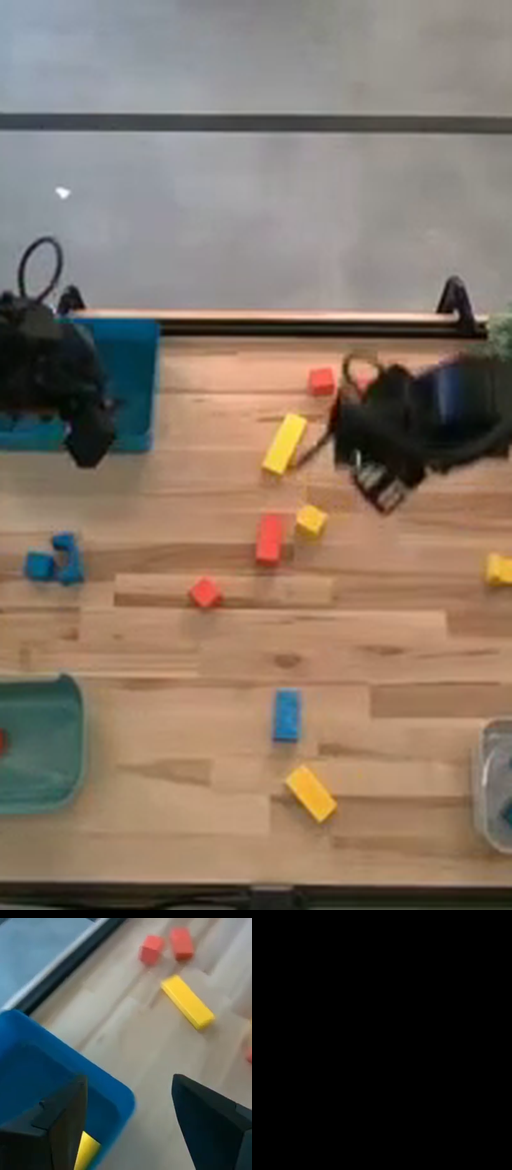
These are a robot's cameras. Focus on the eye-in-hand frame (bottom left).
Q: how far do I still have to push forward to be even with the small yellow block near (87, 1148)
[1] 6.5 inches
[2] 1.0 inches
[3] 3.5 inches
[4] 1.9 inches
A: 3
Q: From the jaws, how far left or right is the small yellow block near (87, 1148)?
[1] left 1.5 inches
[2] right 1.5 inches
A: 1
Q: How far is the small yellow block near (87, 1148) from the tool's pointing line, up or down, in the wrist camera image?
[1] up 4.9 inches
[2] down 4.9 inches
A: 2
